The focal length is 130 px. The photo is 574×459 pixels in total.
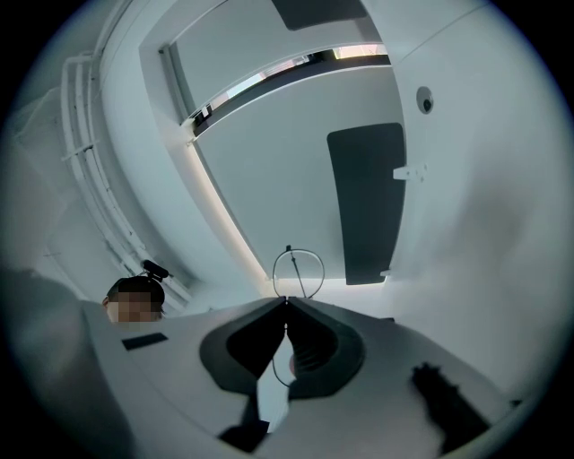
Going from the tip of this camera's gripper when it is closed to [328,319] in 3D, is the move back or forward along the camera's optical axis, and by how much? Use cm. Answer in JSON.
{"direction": "back", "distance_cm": 3.5}

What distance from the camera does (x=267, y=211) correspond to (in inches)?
32.37

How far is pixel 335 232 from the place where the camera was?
0.79 m

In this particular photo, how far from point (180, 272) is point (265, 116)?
2252 millimetres

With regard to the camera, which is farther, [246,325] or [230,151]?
[230,151]

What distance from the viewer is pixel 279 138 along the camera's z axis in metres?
0.56

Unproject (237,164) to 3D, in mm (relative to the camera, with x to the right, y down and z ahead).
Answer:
(-287, -362, 683)

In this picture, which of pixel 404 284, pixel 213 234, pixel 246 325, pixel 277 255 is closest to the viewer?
pixel 246 325

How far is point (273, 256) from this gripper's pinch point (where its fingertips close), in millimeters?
987

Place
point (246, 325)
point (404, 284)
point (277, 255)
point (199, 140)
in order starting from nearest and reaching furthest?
1. point (246, 325)
2. point (404, 284)
3. point (199, 140)
4. point (277, 255)

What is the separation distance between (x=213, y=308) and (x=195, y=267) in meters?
0.51

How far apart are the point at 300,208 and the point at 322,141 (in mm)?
365

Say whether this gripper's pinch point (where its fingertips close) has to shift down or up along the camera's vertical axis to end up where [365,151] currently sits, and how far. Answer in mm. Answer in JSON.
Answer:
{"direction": "up", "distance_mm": 295}

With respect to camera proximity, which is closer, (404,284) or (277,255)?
(404,284)

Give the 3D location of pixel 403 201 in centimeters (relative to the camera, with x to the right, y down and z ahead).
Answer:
(42.9, -10.7, 41.4)

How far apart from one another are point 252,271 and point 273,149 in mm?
995

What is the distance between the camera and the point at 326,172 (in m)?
0.61

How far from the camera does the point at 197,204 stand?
2.447 feet

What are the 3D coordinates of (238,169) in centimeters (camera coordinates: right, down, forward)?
(-28.6, -33.7, 70.1)

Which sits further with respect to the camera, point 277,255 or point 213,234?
point 277,255

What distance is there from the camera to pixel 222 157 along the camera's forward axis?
674mm

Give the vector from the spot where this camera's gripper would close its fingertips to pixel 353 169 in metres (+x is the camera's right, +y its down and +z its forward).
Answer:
(0.219, -0.249, 0.291)

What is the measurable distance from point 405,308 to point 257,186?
3.142ft

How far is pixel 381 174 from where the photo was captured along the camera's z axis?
0.38 meters

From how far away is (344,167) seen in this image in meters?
0.40

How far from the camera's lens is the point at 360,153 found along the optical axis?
1.190 ft

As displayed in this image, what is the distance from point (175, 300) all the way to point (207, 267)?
80.8 cm
